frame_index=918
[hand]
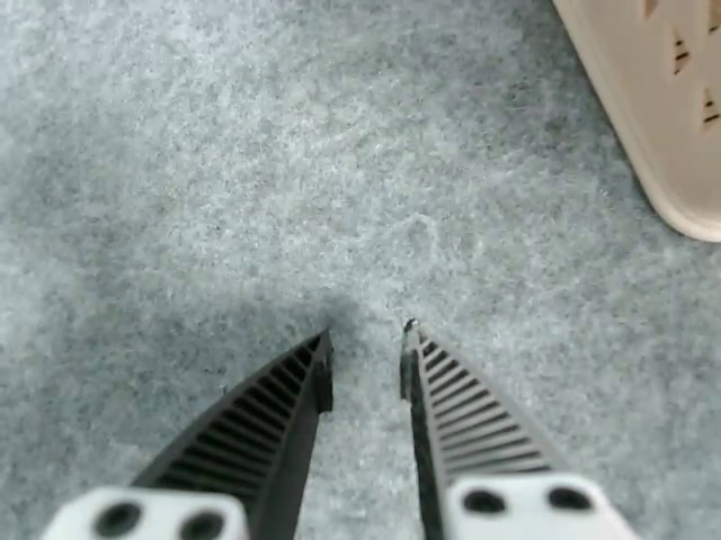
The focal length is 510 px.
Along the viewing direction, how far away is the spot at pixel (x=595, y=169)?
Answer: 14.7 cm
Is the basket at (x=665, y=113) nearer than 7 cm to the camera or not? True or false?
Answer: false
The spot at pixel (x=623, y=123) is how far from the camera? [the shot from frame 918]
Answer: 14.7 cm
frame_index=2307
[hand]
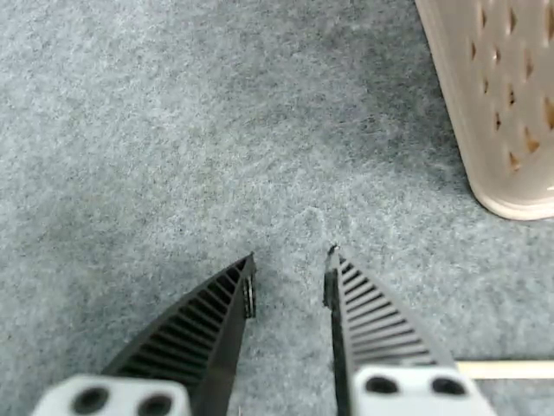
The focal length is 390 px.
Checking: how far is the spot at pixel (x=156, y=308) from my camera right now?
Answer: 17.6 cm
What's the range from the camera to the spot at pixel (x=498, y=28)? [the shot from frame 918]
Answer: 15.7 cm
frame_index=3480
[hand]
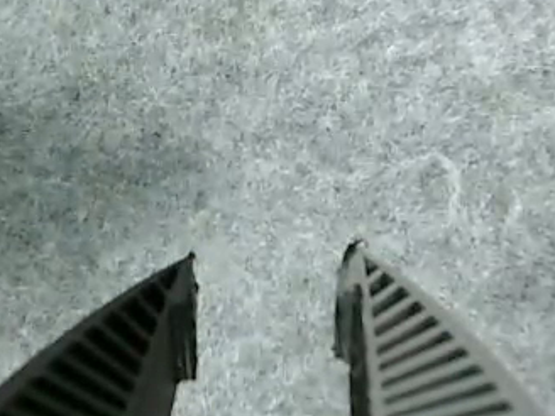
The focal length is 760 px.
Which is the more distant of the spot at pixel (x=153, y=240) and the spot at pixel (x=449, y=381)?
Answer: the spot at pixel (x=153, y=240)
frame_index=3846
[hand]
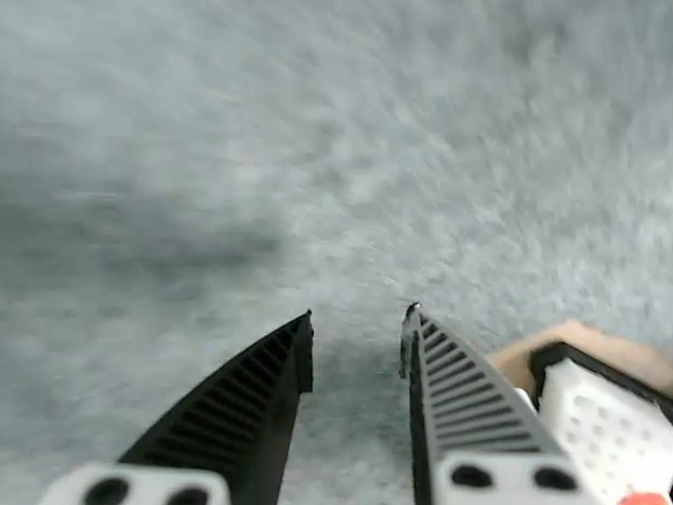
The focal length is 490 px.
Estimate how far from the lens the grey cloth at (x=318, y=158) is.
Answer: 15.9 cm
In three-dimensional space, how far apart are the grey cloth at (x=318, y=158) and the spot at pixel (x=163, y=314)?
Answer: 8.7 cm
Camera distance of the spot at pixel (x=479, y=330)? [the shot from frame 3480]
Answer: 16.9 cm
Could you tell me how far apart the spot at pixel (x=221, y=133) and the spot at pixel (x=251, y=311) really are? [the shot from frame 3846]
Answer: 6.7 cm
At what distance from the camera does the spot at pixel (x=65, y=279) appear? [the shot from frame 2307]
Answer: 19.2 cm
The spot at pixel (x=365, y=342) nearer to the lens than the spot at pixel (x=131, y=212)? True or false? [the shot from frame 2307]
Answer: true
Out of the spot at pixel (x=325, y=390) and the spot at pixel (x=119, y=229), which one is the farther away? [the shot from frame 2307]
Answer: the spot at pixel (x=119, y=229)
